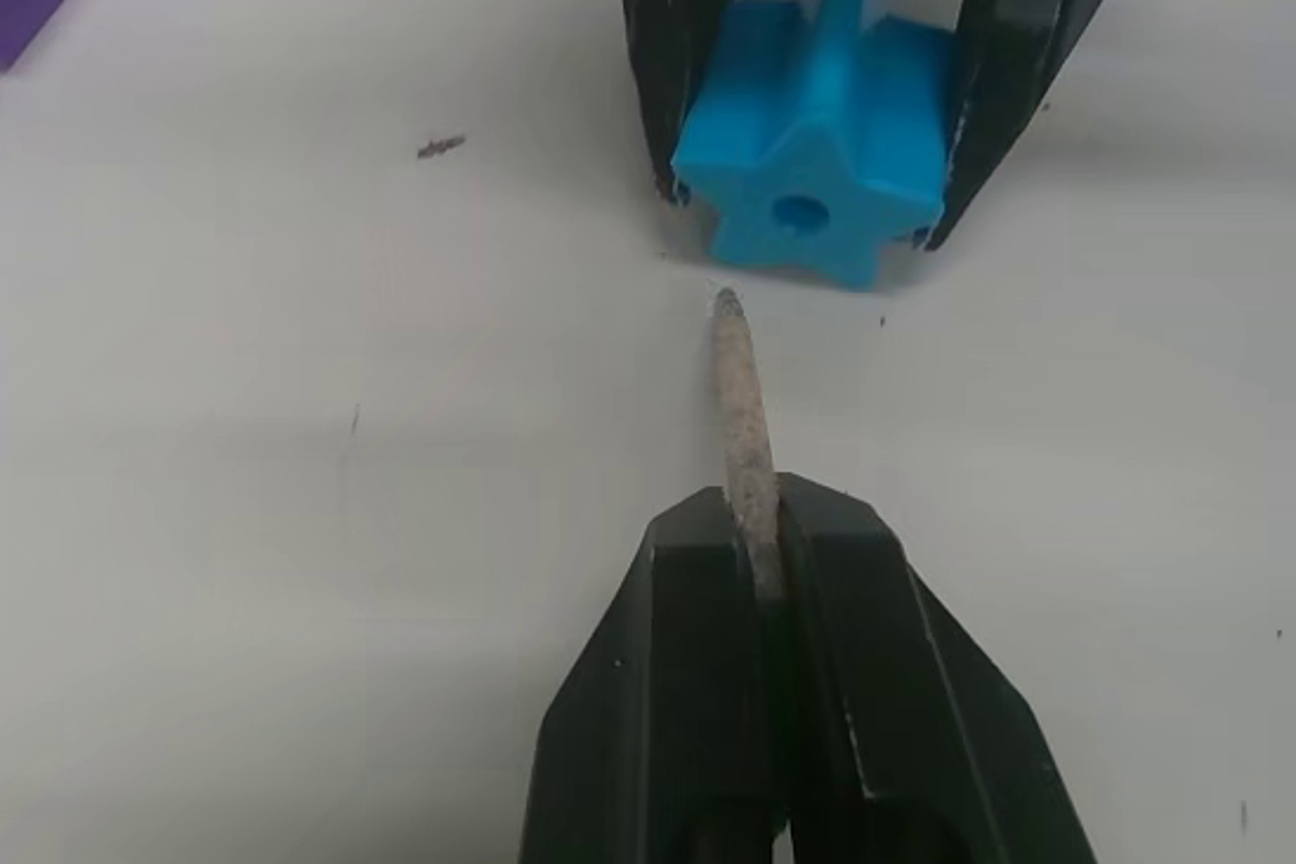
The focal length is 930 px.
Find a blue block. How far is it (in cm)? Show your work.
Position in the image: (813, 140)
Edges: (703, 87), (944, 134)
Size in pixels = sqrt((944 - 703)**2 + (134 - 87)**2) = 246 px
Actual size ~ 3.0 cm
Distance = focal length * actual size / size in pixels = 930 * 3.0 / 246 = 11.3 cm
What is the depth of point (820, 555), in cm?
7.4
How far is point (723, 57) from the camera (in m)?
0.118
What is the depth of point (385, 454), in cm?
12.0
